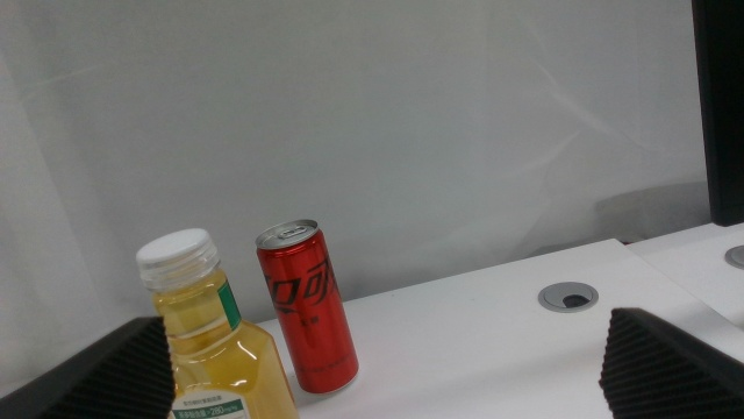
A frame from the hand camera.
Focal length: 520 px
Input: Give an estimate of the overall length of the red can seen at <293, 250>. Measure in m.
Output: 0.152m
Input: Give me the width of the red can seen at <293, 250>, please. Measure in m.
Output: 0.055m
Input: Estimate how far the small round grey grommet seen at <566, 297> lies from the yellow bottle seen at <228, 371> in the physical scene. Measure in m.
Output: 0.368m
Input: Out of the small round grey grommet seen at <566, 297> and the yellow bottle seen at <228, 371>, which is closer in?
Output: the yellow bottle
